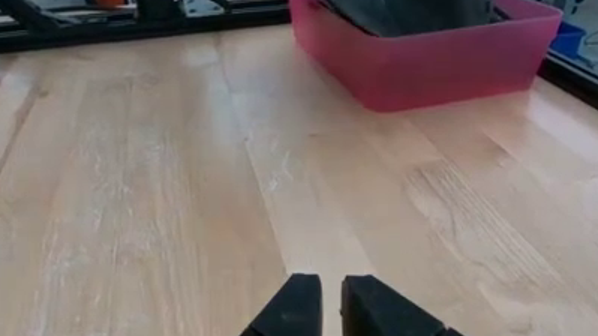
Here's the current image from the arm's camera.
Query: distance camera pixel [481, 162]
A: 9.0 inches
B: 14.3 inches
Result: B
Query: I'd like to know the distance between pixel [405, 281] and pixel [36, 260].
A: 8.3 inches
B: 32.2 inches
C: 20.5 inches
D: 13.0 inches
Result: A
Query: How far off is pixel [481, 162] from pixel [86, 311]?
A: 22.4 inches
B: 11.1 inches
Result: B
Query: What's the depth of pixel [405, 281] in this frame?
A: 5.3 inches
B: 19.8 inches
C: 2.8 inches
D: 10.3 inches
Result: D
